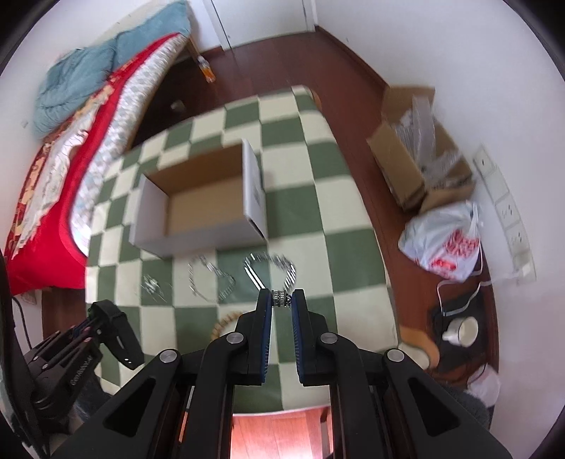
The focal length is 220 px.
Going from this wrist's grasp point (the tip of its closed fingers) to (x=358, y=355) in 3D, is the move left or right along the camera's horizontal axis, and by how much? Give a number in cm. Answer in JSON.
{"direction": "right", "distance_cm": 2.5}

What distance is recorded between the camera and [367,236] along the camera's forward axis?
0.910 feet

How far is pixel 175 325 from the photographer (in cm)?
28.2

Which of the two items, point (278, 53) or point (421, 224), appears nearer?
point (421, 224)

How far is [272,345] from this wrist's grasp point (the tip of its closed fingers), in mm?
158

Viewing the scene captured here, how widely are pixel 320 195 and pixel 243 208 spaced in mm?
116

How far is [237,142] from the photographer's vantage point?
278 millimetres

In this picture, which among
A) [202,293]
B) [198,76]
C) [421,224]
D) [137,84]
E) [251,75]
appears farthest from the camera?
[198,76]

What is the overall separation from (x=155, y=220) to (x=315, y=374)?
34.8 cm

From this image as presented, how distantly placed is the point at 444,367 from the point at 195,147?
0.998 m

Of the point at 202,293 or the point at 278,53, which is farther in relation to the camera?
the point at 278,53

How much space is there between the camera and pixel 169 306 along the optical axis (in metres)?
0.293

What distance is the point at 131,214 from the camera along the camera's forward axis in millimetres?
369

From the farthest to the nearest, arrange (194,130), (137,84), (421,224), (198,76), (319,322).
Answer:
(198,76) > (137,84) > (421,224) > (194,130) > (319,322)

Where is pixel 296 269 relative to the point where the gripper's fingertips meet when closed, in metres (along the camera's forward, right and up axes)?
(0.151, 0.019, -0.002)

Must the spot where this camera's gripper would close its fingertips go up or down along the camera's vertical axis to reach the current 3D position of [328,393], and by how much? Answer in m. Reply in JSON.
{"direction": "down", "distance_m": 0.157}

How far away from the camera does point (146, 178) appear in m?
0.305

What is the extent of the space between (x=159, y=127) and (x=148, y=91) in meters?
0.559

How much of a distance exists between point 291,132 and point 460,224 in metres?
0.540

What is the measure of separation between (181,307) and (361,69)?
1.639 m

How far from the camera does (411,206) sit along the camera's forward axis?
2.231ft

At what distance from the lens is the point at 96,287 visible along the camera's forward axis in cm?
33.4

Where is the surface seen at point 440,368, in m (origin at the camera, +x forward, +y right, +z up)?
(0.514, 0.566, -0.455)

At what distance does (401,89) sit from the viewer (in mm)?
537

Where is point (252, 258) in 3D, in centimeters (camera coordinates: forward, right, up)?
(29.5, -3.9, -2.5)

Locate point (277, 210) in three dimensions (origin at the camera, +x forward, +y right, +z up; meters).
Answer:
(0.312, -0.005, 0.043)

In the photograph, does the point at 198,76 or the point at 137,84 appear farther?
the point at 198,76
